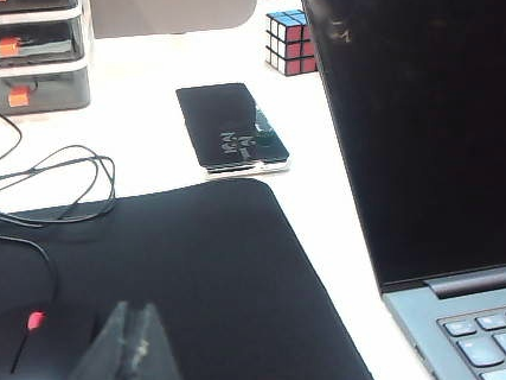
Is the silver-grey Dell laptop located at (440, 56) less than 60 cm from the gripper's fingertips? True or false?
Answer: true
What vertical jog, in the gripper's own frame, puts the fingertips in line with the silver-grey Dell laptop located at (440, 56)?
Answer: down: 6.5 cm
